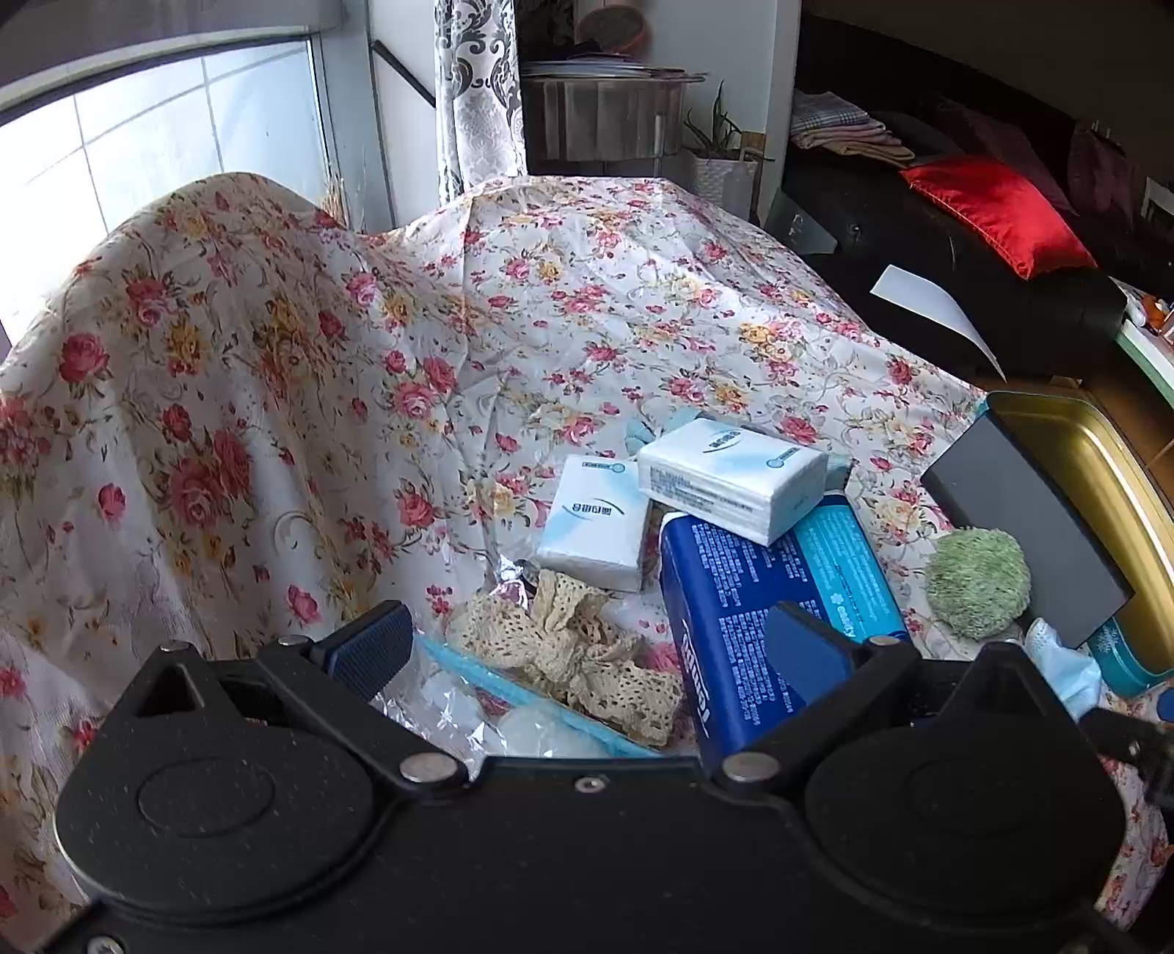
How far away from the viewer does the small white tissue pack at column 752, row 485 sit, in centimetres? Around 20.6 cm
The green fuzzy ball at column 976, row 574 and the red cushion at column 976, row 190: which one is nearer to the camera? The green fuzzy ball
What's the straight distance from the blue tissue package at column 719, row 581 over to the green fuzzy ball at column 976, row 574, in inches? Around 5.6 in
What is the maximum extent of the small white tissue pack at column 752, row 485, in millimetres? Around 81 mm
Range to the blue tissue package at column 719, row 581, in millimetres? Around 212 mm
